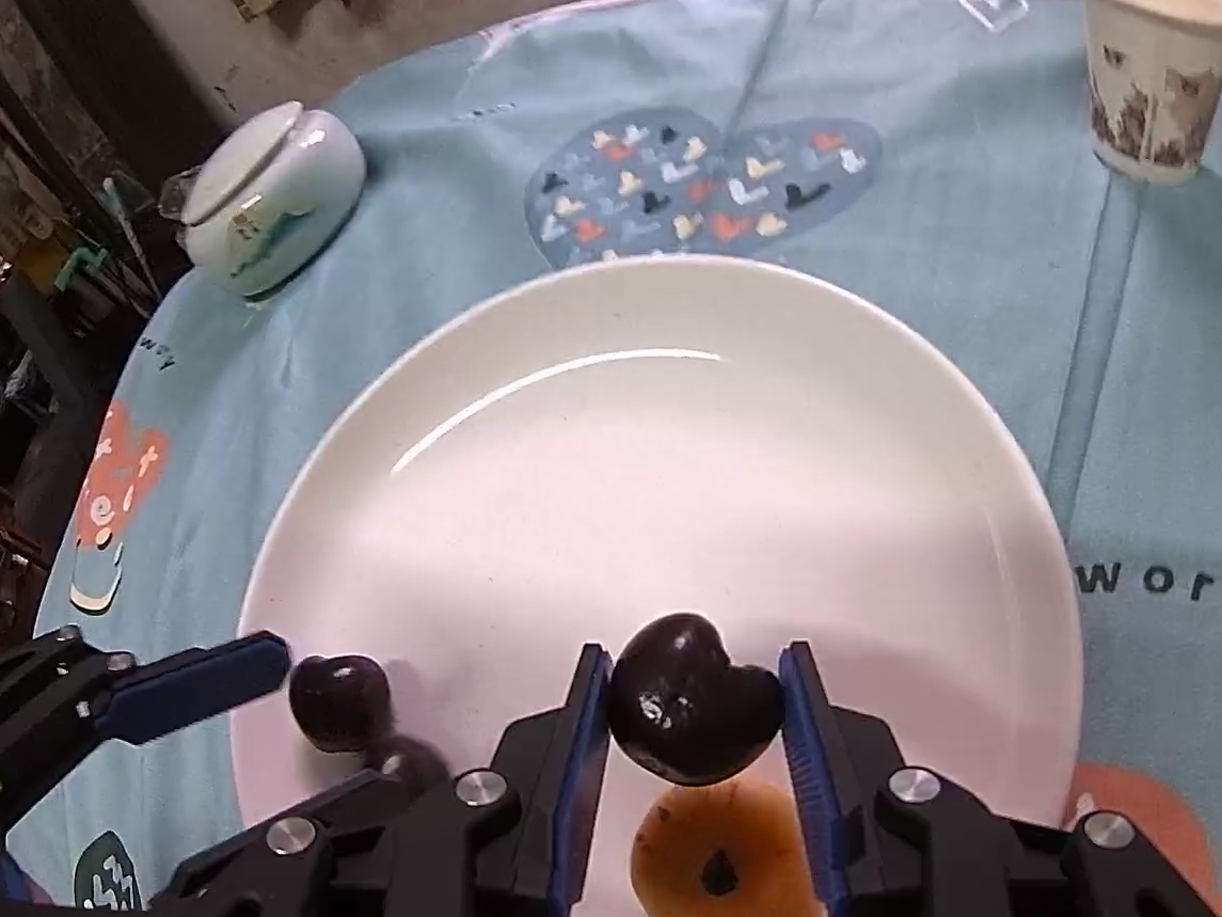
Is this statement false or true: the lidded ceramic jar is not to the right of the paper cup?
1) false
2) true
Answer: 2)
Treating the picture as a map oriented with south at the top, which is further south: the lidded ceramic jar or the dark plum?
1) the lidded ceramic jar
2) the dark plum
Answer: 1)
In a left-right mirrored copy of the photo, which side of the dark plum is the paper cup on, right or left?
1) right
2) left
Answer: 2)
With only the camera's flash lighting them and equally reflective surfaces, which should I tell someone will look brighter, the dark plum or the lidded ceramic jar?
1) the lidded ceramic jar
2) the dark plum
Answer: 2)
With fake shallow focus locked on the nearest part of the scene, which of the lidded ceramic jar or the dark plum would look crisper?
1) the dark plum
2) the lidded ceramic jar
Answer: 1)
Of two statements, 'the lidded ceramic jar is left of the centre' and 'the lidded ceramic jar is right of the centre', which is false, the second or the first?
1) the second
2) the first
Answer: 1)
